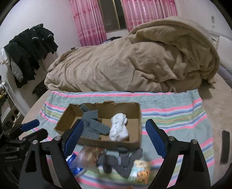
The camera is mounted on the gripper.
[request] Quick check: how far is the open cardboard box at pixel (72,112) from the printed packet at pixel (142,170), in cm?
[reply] roughly 30.4 cm
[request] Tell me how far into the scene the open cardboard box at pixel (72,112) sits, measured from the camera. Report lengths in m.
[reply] roughly 0.316 m
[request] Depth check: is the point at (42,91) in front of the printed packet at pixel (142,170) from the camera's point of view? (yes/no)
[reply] no
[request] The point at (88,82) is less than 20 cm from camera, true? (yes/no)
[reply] no
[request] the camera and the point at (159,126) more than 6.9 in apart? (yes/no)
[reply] yes
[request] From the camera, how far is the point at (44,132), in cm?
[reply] roughly 10.6 cm
